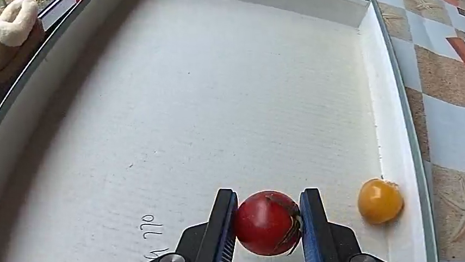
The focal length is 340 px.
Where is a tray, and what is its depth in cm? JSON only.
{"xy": [374, 24], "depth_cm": 24.3}
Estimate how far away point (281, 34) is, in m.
0.255
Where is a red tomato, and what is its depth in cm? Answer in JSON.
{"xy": [267, 224], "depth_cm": 10.6}
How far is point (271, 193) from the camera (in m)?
0.115
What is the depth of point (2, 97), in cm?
63.6
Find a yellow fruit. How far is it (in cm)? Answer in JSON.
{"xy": [381, 201], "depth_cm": 15.3}
